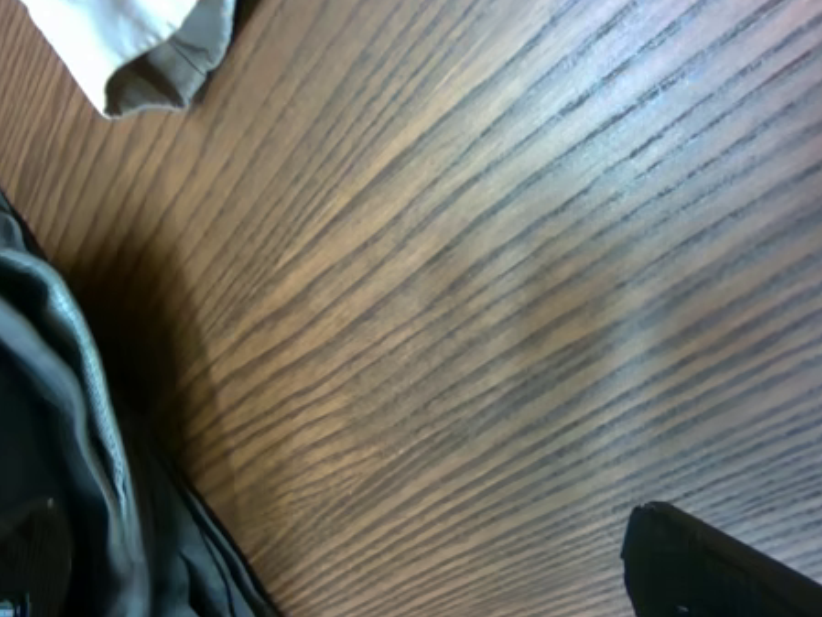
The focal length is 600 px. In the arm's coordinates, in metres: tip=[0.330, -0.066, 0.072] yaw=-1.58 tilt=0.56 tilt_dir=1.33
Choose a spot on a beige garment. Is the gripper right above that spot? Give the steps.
Beige garment: at (138, 39)
Going straight down, the gripper lands at: (504, 366)
Gap right in the picture ≈ -0.098 m
Gap up in the picture ≈ 0.085 m
Picture right, in the arm's axes = (cos(yaw), sin(yaw)) = (cos(-1.58), sin(-1.58)) = (-0.009, -1.000)
Picture up, in the arm's axes = (-sin(yaw), cos(yaw)) = (1.000, -0.009)
Move = gap right · picture right + gap up · picture up = -0.098 · (-0.009, -1.000) + 0.085 · (1.000, -0.009) = (0.086, 0.097) m
Target = tip + move = (0.330, -0.066) + (0.086, 0.097) = (0.416, 0.031) m
Distance to move = √(0.086² + 0.097²) = 0.130 m
Lined up (within 0.02 m)? 0.130 ≥ 0.02, so no
